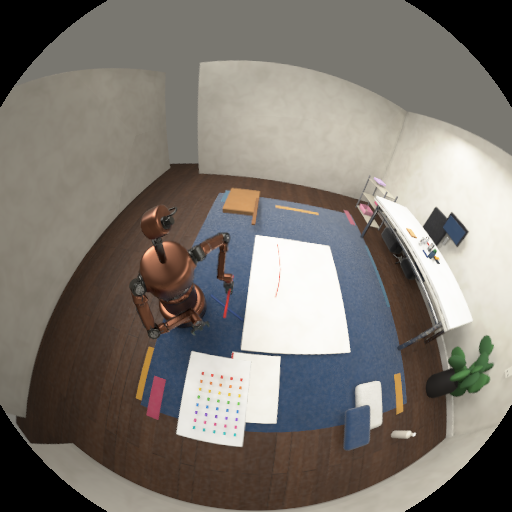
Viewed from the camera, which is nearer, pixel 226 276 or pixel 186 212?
pixel 226 276

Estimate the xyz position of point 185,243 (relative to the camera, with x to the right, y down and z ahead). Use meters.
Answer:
(-1.046, -0.186, 2.502)

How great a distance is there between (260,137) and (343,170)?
7.353ft

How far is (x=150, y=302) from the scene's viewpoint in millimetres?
1805

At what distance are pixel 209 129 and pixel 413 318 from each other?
18.320 feet

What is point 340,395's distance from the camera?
1286 millimetres

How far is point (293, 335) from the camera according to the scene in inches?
67.89

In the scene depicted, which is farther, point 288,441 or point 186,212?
point 186,212

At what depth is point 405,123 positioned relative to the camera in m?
2.381

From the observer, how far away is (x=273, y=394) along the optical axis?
1.297 metres

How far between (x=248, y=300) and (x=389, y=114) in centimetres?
512.3

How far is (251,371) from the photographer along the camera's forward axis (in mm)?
1441

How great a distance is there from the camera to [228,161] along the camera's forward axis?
4.023 metres

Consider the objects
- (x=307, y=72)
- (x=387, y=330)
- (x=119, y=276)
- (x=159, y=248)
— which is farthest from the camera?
(x=307, y=72)

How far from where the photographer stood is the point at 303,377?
143.8cm

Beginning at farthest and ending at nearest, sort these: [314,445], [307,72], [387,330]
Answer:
[307,72] → [387,330] → [314,445]

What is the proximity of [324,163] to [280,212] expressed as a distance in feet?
6.564

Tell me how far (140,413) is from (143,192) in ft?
13.929

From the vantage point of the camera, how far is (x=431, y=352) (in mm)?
1493

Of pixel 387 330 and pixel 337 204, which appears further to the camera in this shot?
pixel 337 204

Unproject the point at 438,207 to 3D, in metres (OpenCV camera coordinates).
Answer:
(3.376, -0.897, 1.962)

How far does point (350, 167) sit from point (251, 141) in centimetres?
257.1

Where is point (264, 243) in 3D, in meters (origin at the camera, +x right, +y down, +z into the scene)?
(0.125, -0.184, 2.618)
